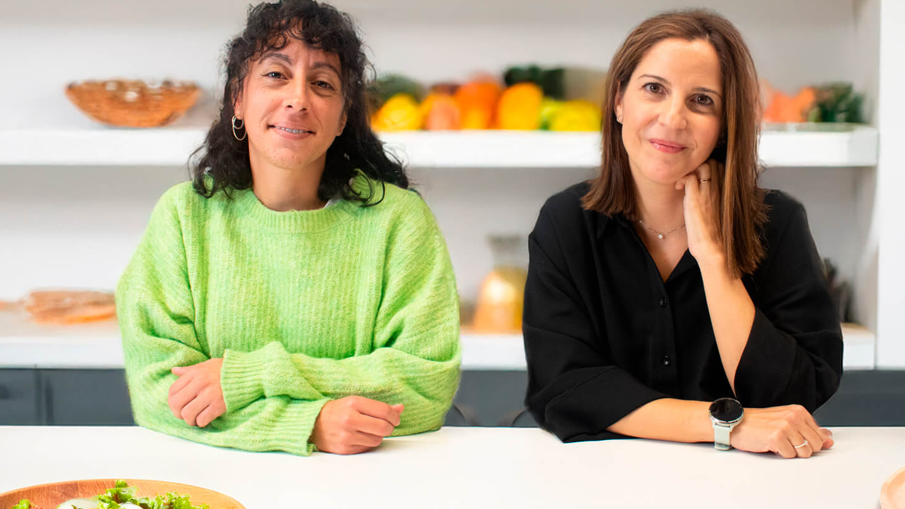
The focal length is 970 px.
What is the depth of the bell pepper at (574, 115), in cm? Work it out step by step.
Edges: (551, 115), (601, 115)
Physical span ≈ 13.0 cm
Span in the image = 601 - 551 = 50 px
Distance = focal length × physical span / span in the image = 970 × 13.0 / 50 = 252.2 cm
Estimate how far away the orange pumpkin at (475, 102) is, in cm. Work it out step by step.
Edges: (478, 76), (478, 129)
Physical span ≈ 14.3 cm
Span in the image = 129 - 76 = 53 px
Distance = focal length × physical span / span in the image = 970 × 14.3 / 53 = 261.7 cm
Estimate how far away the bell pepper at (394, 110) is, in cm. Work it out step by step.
Edges: (371, 118), (423, 119)
Physical span ≈ 13.6 cm
Span in the image = √((423 - 371)² + (119 - 118)²) = 52 px
Distance = focal length × physical span / span in the image = 970 × 13.6 / 52 = 253.7 cm
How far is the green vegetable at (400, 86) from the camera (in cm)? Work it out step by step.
Edges: (368, 99), (425, 87)
Physical span ≈ 15.9 cm
Span in the image = √((425 - 368)² + (99 - 87)²) = 58 px
Distance = focal length × physical span / span in the image = 970 × 15.9 / 58 = 265.9 cm
